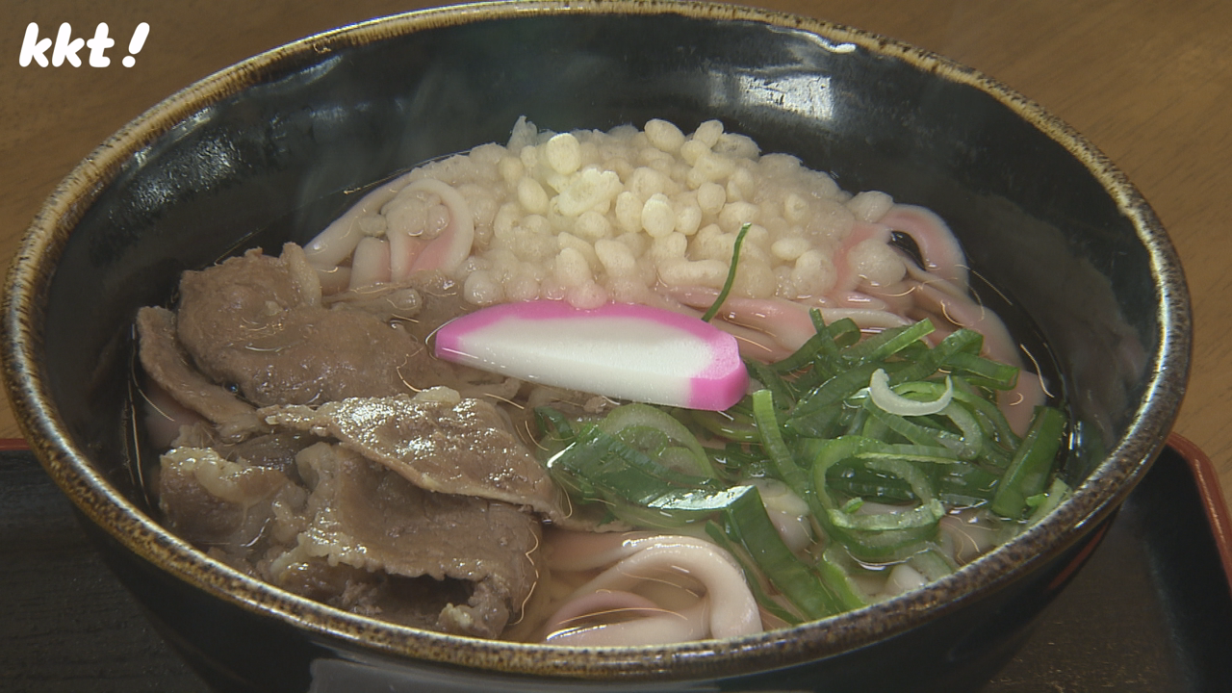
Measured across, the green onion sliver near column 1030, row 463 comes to 0.2 inches.
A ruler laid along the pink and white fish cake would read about 2.1 inches.
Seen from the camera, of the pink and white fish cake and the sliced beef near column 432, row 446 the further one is the pink and white fish cake.
